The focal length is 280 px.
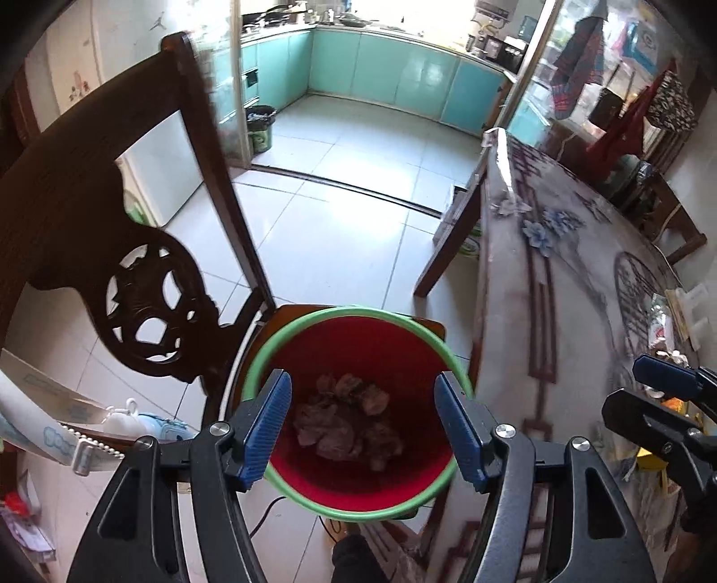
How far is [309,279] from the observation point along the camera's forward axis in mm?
1115

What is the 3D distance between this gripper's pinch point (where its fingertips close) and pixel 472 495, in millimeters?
167

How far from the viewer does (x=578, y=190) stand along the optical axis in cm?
46.0

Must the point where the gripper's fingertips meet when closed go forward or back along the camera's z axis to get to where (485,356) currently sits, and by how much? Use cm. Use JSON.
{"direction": "forward", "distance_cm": 12.9}

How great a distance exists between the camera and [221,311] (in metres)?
0.997

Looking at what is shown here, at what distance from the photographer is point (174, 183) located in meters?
1.100

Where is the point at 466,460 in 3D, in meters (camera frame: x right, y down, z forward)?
(0.035, 0.051, 0.074)

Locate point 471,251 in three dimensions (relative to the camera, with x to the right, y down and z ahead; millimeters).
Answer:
(541, -246, 1246)

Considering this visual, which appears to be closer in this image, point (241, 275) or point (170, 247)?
point (170, 247)

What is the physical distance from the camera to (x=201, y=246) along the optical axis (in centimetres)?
112.2

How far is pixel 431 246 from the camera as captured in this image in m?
1.292

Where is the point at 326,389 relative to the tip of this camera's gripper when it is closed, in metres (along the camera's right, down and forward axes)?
(-0.056, 0.115, 0.327)

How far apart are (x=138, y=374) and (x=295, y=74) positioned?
2.418 meters

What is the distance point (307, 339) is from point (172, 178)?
1.334 metres

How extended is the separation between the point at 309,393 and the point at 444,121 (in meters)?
2.495

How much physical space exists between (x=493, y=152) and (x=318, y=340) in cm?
52.1

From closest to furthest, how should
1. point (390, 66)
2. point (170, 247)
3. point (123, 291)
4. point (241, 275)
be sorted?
point (123, 291) < point (170, 247) < point (241, 275) < point (390, 66)

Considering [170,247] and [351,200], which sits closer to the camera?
[170,247]

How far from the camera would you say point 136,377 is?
79.1 cm

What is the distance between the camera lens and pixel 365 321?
33.4cm

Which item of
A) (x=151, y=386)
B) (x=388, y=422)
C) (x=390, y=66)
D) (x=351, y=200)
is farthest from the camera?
(x=390, y=66)

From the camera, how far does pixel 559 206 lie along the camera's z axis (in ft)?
1.274

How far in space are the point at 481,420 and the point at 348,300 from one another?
40.11 inches

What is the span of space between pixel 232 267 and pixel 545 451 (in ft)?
3.974

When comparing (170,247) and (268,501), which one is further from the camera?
(268,501)

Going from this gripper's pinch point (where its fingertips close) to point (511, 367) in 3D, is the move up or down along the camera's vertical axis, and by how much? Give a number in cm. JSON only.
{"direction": "down", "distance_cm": 2.8}

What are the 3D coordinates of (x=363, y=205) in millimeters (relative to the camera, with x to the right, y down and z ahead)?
(20, -503, 1367)
